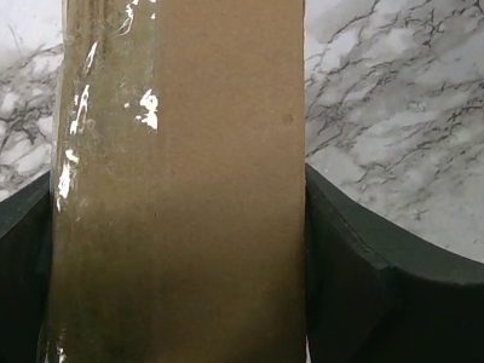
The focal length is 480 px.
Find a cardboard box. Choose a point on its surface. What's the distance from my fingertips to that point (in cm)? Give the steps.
Where the fingertips would meet: pixel (184, 172), depth ≈ 14.9 cm
Cardboard box: pixel (176, 293), depth ≈ 10.8 cm
Ahead = object depth − fingertip depth = 10.8 − 14.9 = -4.1 cm
Right of the fingertips ≈ 0.0 cm
Down from the fingertips ≈ 2.2 cm
Straight-line distance = √(ahead² + right² + down²) = √((-4.1)² + 0.0² + 2.2²) = 4.7 cm
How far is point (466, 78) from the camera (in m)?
0.302
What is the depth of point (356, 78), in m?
0.315
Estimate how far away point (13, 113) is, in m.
0.354
